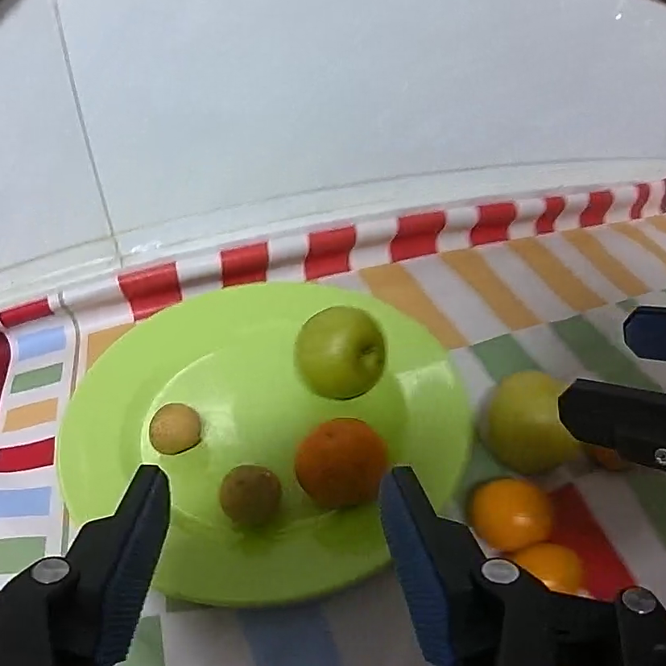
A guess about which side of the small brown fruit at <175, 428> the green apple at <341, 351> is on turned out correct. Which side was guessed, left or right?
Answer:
right
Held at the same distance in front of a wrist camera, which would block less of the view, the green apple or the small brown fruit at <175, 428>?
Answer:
the small brown fruit
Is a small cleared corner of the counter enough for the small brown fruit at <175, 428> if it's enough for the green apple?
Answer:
yes
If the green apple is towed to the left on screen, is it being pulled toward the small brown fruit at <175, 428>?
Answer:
yes
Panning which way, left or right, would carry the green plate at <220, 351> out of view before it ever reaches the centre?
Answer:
right
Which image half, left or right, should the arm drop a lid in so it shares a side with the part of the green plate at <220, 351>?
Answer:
left
